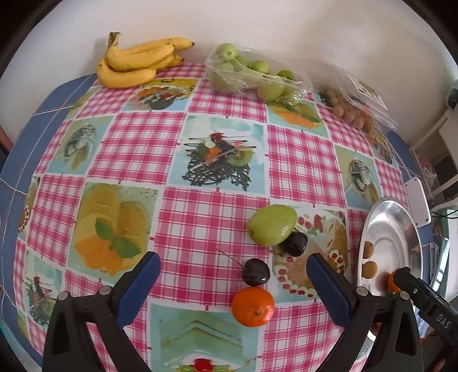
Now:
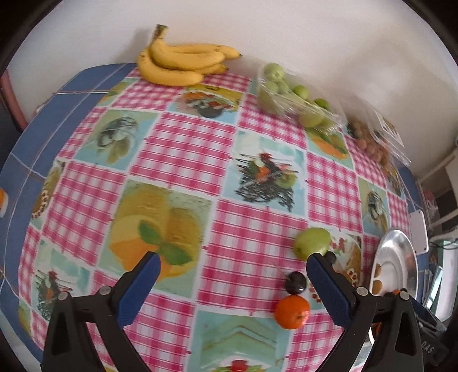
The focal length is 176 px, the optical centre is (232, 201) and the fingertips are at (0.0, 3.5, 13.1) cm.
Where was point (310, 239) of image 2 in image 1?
[265, 218]
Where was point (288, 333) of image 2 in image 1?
[255, 330]
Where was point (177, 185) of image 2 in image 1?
[126, 180]
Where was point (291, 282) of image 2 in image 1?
[247, 271]
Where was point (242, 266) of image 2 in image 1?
[192, 255]
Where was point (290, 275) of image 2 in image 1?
[246, 263]
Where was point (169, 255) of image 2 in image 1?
[120, 249]
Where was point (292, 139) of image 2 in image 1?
[250, 114]
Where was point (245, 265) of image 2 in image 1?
[194, 254]
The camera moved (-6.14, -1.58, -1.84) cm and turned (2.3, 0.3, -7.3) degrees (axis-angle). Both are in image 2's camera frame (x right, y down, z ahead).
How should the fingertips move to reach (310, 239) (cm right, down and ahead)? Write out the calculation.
Same point in image 1: (265, 218)
Lens distortion: too large to triangulate
Estimated depth ≈ 18.2 cm
Right of the camera ≈ 8.9 cm
Down from the camera ≈ 4.2 cm
From the fingertips = (right, down, depth) − fingertips = (8.9, 4.2, 18.2) − (0.0, 3.5, 13.1) = (8.9, 0.7, 5.1) cm
Would the fingertips close on that exact spot? no
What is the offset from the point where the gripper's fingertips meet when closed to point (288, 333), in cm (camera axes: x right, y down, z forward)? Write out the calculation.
Same point in image 1: (255, 330)
Lens distortion: too large to triangulate
Estimated depth ≈ 16.2 cm
Right of the camera ≈ 6.8 cm
Down from the camera ≈ 16.1 cm
From the fingertips = (right, down, depth) − fingertips = (6.8, 16.1, 16.2) − (0.0, 3.5, 13.1) = (6.8, 12.6, 3.1) cm
Would the fingertips close on that exact spot? no
